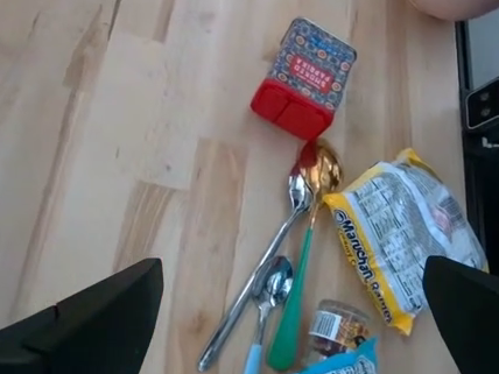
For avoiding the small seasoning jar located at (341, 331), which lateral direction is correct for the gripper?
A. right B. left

B.

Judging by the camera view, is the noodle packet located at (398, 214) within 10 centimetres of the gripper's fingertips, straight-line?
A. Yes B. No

B.

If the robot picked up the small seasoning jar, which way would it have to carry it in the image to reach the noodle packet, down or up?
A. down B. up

B.

